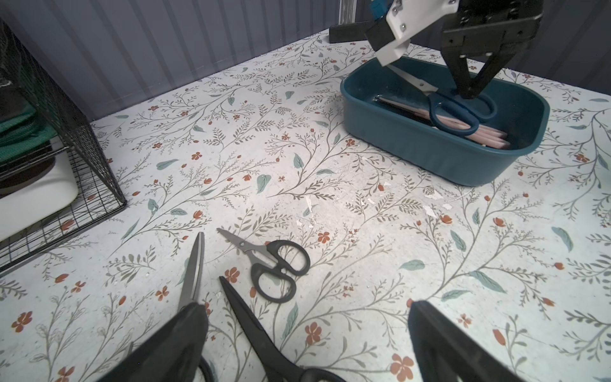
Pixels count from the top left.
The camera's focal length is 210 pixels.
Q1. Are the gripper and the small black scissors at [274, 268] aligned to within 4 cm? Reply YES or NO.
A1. NO

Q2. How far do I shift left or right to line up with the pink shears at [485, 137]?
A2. 24.5 cm right

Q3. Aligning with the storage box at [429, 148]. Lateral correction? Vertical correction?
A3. 15.0 cm right, 1.4 cm up

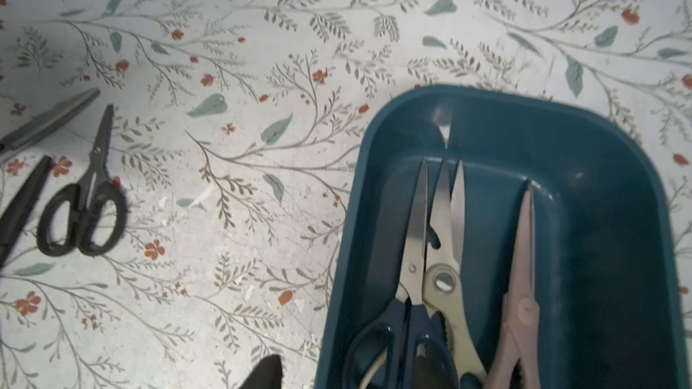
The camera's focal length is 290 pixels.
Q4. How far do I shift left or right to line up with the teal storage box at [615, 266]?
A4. 15.2 cm right

